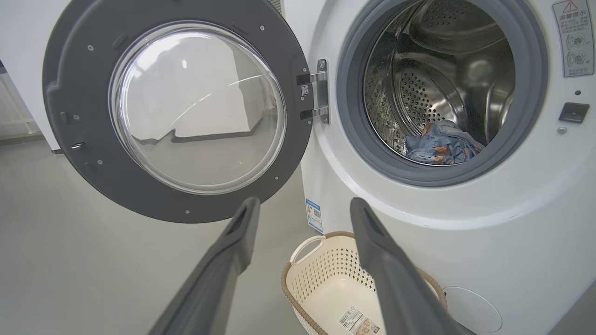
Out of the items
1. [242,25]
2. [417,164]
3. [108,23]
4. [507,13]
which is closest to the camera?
[507,13]

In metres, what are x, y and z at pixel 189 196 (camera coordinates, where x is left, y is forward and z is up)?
(0.204, 0.434, -0.055)

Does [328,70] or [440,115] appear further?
[440,115]

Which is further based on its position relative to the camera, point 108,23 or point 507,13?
point 108,23

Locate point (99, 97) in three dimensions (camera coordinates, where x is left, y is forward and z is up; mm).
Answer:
(286, 322, 102)

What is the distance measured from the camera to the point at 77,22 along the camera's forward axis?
28.1 cm

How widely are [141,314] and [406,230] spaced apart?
2.137 feet

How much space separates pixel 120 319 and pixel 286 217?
51.7cm

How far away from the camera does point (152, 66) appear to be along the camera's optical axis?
327 mm

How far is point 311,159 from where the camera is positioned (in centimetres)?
59.3

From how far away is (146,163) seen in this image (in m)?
0.377

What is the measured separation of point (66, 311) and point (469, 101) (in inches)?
45.15

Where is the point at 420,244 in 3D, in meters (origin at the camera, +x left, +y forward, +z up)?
(-0.239, 0.432, -0.147)

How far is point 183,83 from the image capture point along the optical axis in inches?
13.93

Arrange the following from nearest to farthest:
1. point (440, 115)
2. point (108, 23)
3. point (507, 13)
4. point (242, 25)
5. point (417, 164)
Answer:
point (507, 13) < point (108, 23) < point (242, 25) < point (417, 164) < point (440, 115)

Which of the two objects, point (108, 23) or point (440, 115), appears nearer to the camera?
point (108, 23)

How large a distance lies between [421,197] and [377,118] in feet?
0.857

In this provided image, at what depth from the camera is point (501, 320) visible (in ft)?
1.176

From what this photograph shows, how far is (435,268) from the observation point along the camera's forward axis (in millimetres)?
425

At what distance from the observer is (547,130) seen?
250 mm

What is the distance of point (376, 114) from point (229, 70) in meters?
0.398

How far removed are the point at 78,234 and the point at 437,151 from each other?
120.6 centimetres

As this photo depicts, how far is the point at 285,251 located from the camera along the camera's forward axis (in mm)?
680
